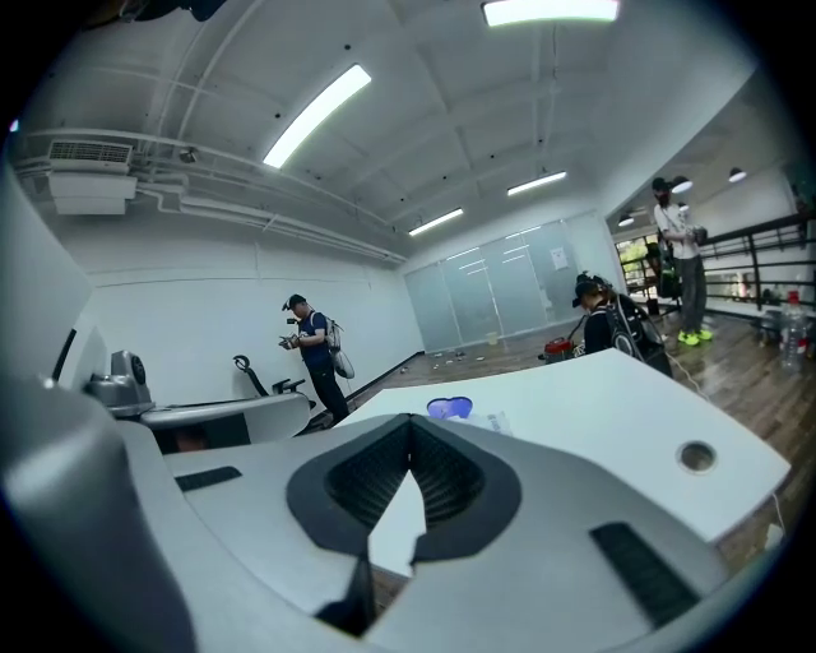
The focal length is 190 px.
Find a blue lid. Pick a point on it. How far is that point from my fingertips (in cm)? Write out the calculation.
Where the fingertips would meet: at (399, 414), depth ~ 10.7 cm
Blue lid: at (449, 410), depth ~ 41.1 cm
Forward = object depth - fingertip depth = 41.1 - 10.7 = 30.4 cm
Right of the fingertips ~ 9.4 cm
Down from the fingertips ~ 14.3 cm
Total distance = sqrt(forward**2 + right**2 + down**2) = sqrt(30.4**2 + 9.4**2 + 14.3**2) = 34.9 cm
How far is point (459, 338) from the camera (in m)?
4.810
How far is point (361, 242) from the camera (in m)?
3.431
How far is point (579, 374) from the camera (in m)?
0.406
